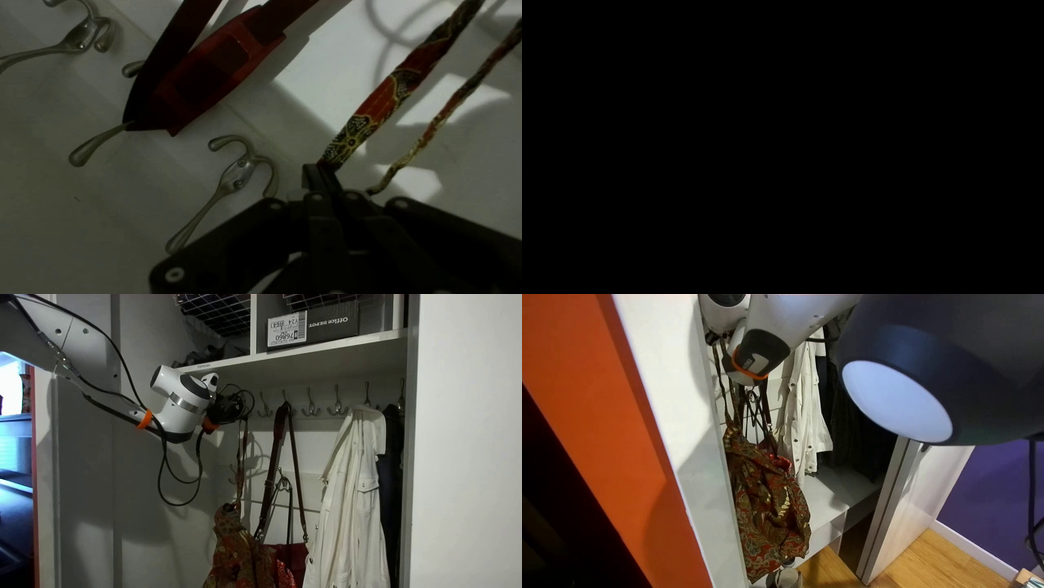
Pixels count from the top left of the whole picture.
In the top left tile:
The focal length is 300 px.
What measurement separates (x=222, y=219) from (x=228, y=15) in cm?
18.7

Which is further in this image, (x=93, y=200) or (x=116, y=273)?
(x=93, y=200)

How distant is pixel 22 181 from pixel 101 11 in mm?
157

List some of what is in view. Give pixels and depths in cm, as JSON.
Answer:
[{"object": "bare metal hook", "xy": [239, 176], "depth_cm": 25.4}]

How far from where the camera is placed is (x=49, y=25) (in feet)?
0.880

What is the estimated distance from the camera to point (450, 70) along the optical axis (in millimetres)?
279

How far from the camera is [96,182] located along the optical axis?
0.852 ft

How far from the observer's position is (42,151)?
255mm

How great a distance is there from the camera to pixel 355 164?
27.6 centimetres

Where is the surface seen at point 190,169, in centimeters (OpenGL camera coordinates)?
(-6.4, -1.8, -26.4)

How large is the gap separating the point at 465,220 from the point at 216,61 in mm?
189

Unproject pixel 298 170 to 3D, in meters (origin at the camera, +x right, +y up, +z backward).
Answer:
(0.032, -0.019, -0.270)

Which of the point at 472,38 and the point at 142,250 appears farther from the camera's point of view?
the point at 472,38

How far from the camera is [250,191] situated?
259 millimetres

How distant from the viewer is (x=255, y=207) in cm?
11.8

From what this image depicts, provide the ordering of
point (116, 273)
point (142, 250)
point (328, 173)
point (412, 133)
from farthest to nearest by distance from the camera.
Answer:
point (412, 133) > point (142, 250) > point (116, 273) > point (328, 173)

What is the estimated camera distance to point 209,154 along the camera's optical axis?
0.264 m

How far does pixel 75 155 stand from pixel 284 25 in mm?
181
